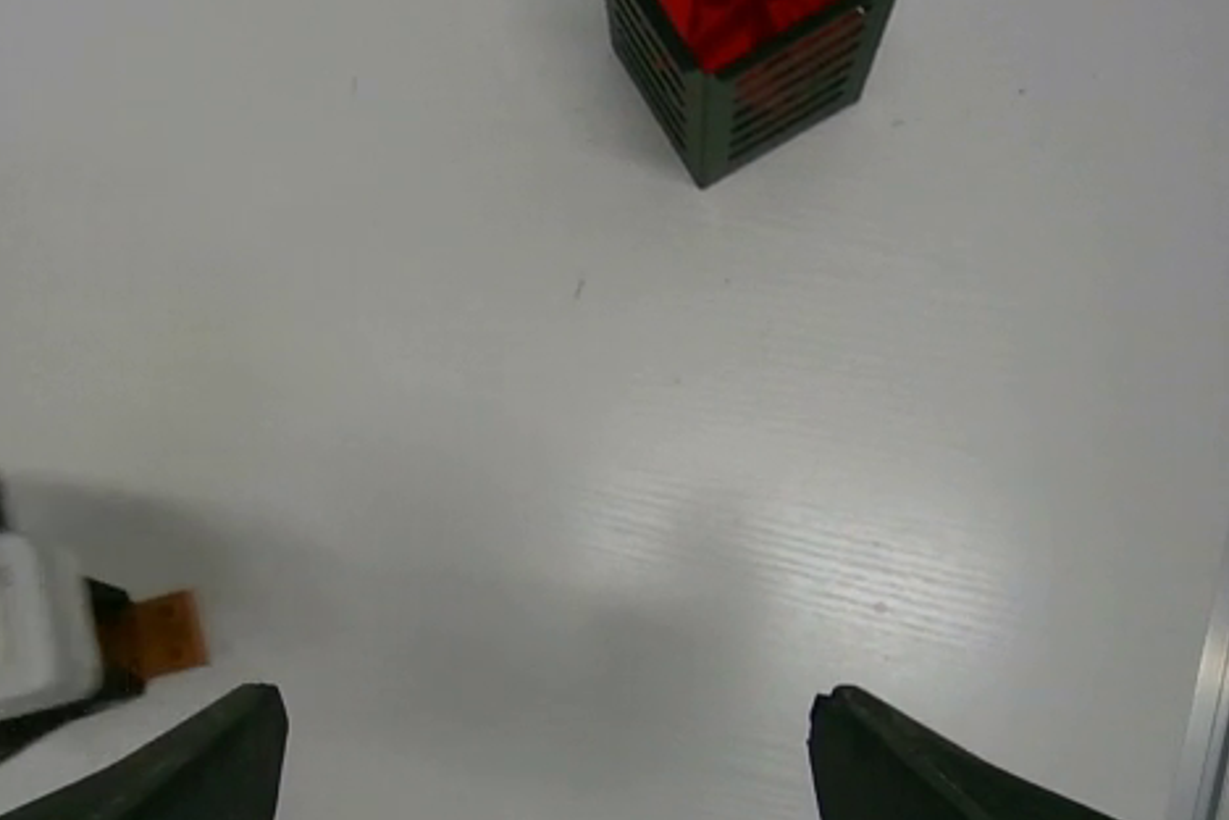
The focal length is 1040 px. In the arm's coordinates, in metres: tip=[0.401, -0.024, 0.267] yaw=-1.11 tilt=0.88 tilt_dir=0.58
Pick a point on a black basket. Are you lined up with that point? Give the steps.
Black basket: pixel (736, 114)
Going straight down, the gripper lands at: (649, 617)
Gap right in the image ≈ 0.034 m
Gap up in the image ≈ 0.179 m
Image right, in the arm's axes = (cos(yaw), sin(yaw)) = (cos(-1.11), sin(-1.11)) = (0.445, -0.896)
Image up, in the arm's axes = (-sin(yaw), cos(yaw)) = (0.896, 0.445)
Move = gap right * image right + gap up * image up = 0.034 * (0.445, -0.896) + 0.179 * (0.896, 0.445) = (0.176, 0.049) m
Goal = tip + move = (0.401, -0.024) + (0.176, 0.049) = (0.577, 0.025) m
Length of the move = sqrt(0.176^2 + 0.049^2) = 0.183 m
Lined up (within 0.02 m)? 0.183 >= 0.02, so no
